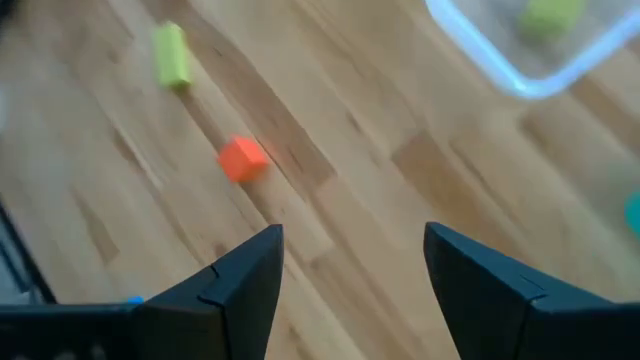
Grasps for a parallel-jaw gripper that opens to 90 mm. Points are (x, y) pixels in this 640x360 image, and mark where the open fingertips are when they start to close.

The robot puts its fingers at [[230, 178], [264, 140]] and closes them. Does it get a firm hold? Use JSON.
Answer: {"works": true}

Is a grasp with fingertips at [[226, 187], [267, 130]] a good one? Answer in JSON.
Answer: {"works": true}

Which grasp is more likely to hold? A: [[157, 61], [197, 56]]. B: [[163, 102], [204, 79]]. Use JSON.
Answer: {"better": "A", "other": "slips"}

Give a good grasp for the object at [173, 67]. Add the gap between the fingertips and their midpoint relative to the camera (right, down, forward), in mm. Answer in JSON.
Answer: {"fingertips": [[154, 70], [199, 58]], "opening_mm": 60, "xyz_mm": [-160, -126, 347]}

